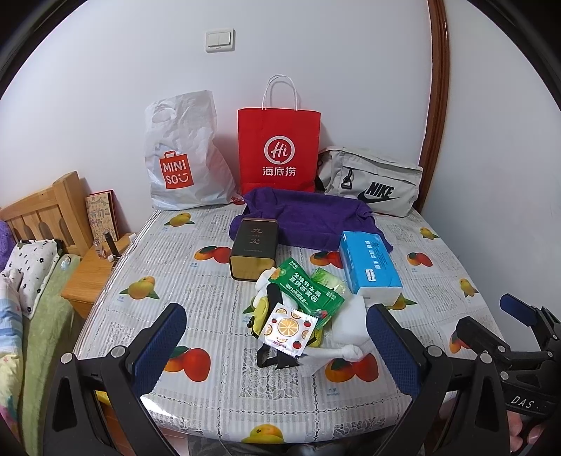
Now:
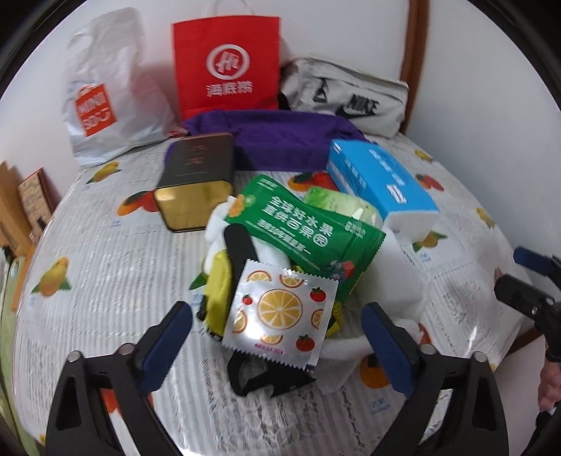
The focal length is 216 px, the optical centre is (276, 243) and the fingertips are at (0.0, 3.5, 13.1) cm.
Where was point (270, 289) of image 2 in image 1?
[285, 317]
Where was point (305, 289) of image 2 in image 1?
[302, 320]
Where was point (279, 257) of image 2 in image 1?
[293, 304]
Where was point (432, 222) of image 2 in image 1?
[396, 294]
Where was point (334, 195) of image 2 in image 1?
[327, 275]
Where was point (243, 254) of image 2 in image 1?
[276, 299]
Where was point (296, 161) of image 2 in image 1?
[318, 243]
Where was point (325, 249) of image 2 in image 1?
[315, 303]
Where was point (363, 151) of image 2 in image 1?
[361, 242]
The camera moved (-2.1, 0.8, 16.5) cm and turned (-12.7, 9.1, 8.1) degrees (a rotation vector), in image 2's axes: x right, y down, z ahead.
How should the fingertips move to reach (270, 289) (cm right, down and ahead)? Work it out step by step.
In image 1: (285, 317)
Lens distortion: too large to triangulate
Depth: about 13.9 cm
Right of the camera = (x - centre x) * depth / focal length = (270 - 276) * 13.9 / 216 = -0.4 cm
Down from the camera = (y - centre y) * depth / focal length = (289 - 243) * 13.9 / 216 = 3.0 cm
Offset = (right, down, depth) - fingertips = (-0.4, 3.0, 13.9) - (0.0, 3.5, 13.1) = (-0.4, -0.5, 0.8) cm
If I closed now, would that point be between the fingertips? maybe
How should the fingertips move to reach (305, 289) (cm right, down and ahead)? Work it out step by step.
In image 1: (302, 320)
Lens distortion: small
With the camera's turn undone = (302, 320) rotated by (12.7, -9.1, -8.1) degrees = (274, 267)
Parallax in x = 274 - 305 = -31 px
Pixels from centre = 274 - 276 = -2 px
Depth = (focal length * move right - pixels from centre * move ahead) / parallax = (216 * (-2.1) - (-2) * 16.5) / (-31) = (-453.6 - (-33)) / (-31) = -420.6 / (-31) = 13.6 cm
Right of the camera = (x - centre x) * depth / focal length = (305 - 276) * 13.6 / 216 = 1.8 cm
Down from the camera = (y - centre y) * depth / focal length = (289 - 243) * 13.6 / 216 = 2.9 cm
Offset = (right, down, depth) - fingertips = (1.8, 2.9, 13.6) - (0.0, 3.5, 13.1) = (1.8, -0.6, 0.5) cm
If I closed now, would that point be between the fingertips? maybe
